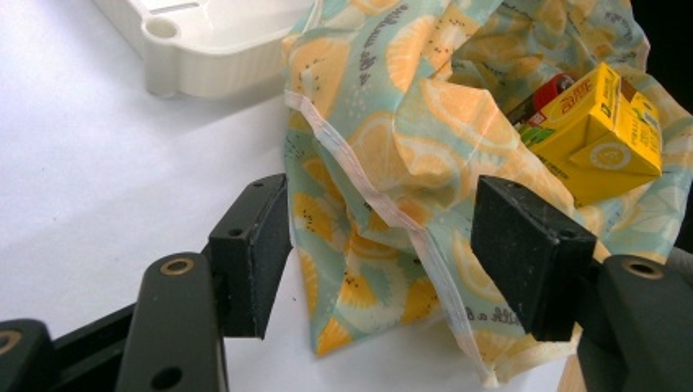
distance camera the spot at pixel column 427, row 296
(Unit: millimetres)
Around 176 millimetres.
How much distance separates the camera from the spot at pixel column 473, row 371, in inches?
7.2 inches from the camera.
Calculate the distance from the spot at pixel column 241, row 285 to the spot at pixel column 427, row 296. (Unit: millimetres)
~124 millimetres
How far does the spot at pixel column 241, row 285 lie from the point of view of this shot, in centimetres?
The camera is 7.3 centimetres from the spot at pixel column 241, row 285.
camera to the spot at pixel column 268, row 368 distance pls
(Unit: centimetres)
Estimated at 14.6 centimetres.
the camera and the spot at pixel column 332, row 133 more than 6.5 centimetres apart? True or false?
true
